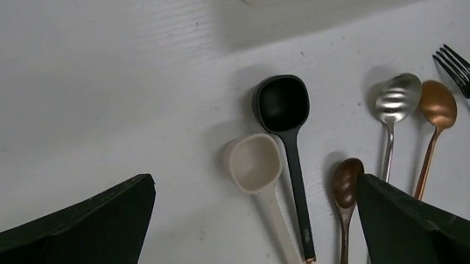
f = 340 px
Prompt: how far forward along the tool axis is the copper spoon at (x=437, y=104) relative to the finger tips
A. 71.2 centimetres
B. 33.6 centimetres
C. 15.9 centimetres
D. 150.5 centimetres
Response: C

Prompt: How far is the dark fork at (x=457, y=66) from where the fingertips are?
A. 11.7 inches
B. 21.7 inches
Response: A

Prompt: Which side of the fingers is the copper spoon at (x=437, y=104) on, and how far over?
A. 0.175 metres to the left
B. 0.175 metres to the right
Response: B

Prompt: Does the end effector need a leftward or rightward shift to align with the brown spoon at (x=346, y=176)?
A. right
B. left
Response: A

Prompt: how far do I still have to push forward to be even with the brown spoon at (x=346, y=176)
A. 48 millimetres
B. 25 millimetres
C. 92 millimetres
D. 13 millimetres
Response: C

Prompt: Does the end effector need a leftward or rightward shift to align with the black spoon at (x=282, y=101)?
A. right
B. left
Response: A

